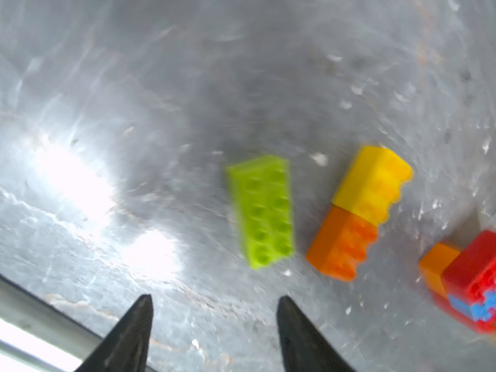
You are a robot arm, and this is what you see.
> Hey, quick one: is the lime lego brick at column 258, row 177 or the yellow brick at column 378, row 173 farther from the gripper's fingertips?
The yellow brick.
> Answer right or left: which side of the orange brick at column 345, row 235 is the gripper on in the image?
Left.
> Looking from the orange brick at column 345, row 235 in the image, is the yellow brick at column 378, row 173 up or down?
Up.
